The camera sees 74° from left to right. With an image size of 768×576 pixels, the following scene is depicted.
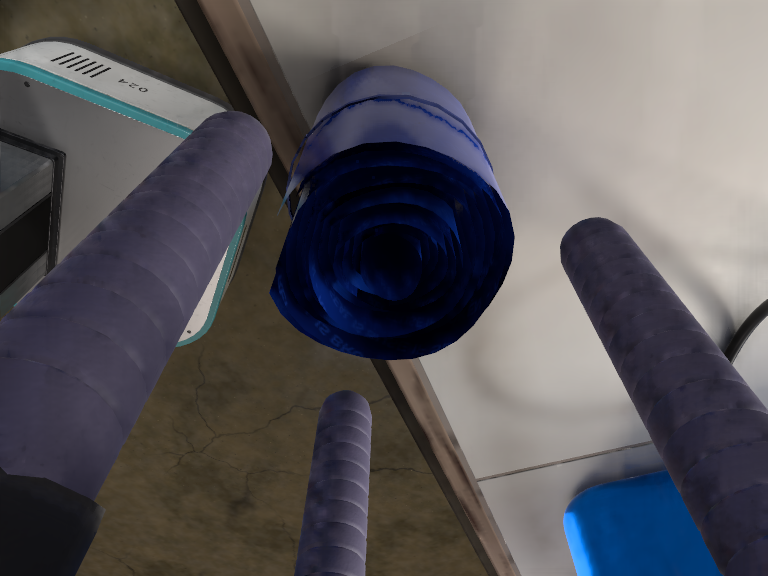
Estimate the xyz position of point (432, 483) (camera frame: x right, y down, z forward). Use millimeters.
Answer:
(169, 681, 1769)

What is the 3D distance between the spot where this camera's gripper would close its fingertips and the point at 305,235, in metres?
0.027

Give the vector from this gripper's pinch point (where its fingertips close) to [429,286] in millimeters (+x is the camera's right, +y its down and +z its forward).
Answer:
(11, 4, 14)

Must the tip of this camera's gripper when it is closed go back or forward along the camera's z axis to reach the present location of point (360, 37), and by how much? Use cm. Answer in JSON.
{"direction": "forward", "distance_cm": 5.3}

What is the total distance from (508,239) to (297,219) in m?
0.065

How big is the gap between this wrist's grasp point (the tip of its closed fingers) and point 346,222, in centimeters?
2.1

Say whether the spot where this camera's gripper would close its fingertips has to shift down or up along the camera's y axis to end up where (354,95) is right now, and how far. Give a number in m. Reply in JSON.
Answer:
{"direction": "up", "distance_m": 0.060}

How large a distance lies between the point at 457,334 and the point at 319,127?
0.265 feet

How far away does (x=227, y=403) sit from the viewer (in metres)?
1.548

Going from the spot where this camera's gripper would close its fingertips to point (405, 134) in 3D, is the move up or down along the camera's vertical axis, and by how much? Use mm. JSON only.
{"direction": "up", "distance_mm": 36}

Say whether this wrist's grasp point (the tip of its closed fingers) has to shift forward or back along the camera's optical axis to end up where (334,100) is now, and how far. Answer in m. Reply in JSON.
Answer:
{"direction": "forward", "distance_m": 0.041}

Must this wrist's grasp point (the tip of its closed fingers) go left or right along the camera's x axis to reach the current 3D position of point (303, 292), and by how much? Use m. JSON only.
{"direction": "left", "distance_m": 0.028}

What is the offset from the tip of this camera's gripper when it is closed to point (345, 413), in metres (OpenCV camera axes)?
(-0.014, 0.042, 0.012)

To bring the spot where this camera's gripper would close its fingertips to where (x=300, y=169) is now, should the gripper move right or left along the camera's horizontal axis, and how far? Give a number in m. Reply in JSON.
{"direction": "left", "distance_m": 0.026}

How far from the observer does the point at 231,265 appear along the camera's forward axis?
0.965 m

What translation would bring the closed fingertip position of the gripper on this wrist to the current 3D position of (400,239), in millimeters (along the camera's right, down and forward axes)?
(3, -12, 33)

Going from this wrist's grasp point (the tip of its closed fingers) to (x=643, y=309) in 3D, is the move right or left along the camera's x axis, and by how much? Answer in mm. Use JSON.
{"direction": "right", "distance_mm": 46}

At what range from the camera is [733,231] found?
9.43 inches

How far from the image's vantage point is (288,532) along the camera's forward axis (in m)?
1.958

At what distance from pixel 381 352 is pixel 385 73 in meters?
0.103
